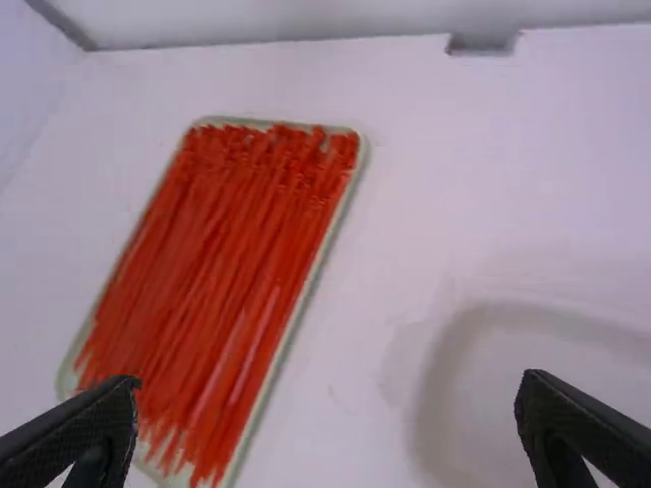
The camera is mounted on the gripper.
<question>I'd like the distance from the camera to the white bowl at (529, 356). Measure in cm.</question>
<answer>The camera is 27.4 centimetres from the white bowl at (529, 356).</answer>
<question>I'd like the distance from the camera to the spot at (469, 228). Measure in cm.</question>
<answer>The camera is 32.7 centimetres from the spot at (469, 228).</answer>
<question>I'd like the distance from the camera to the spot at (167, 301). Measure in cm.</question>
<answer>The camera is 41.8 centimetres from the spot at (167, 301).</answer>
